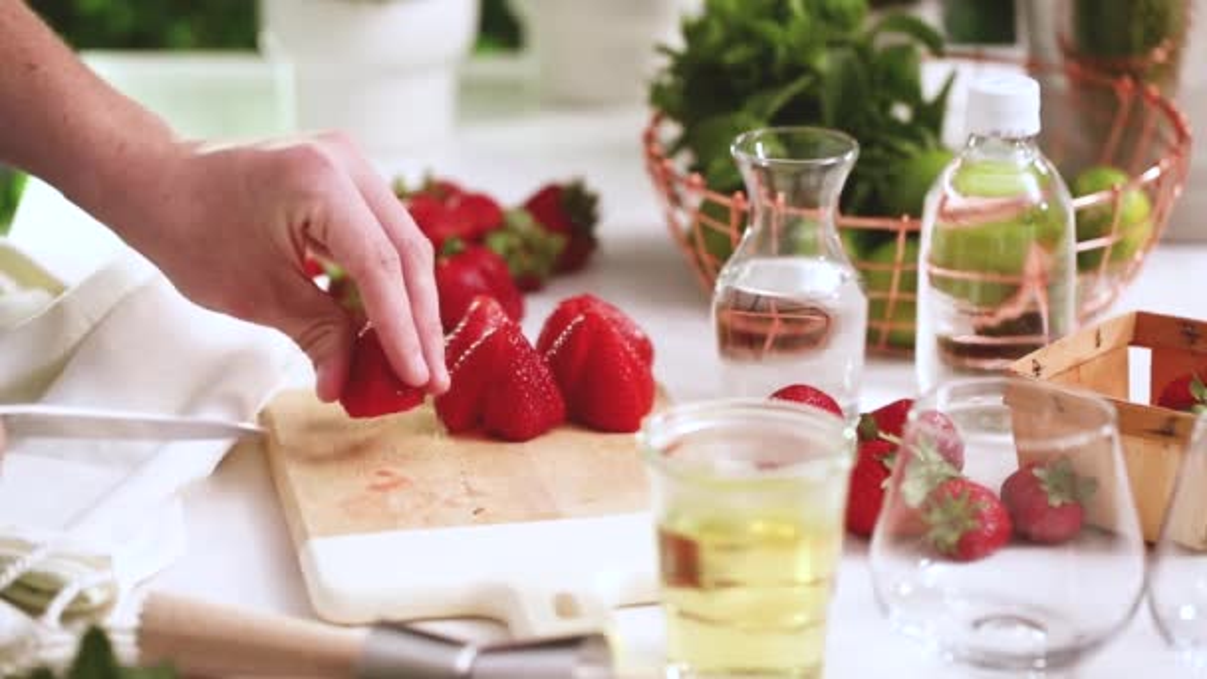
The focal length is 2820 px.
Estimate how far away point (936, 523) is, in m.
1.01
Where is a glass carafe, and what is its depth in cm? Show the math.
Location: (791, 272)
Opposite edges: (789, 384), (793, 128)
Size in the image = √((793 − 789)² + (384 − 128)²) = 256 px
Real size ≈ 11.3 cm
Depth = focal length × real size ÷ size in the image = 2820 × 11.3 ÷ 256 = 124.5 cm
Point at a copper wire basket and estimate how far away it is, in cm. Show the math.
Location: (1065, 139)
Opposite edges: (671, 235), (1188, 155)
Size in the image = √((1188 − 671)² + (235 − 155)²) = 523 px
Real size ≈ 27.2 cm
Depth = focal length × real size ÷ size in the image = 2820 × 27.2 ÷ 523 = 146.7 cm
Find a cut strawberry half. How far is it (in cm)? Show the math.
Location: (600, 376)
Opposite edges: (570, 320), (634, 429)
Size in the image = √((634 − 570)² + (429 − 320)²) = 126 px
Real size ≈ 5.5 cm
Depth = focal length × real size ÷ size in the image = 2820 × 5.5 ÷ 126 = 123.1 cm
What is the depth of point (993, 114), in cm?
118.5
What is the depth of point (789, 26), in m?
1.46
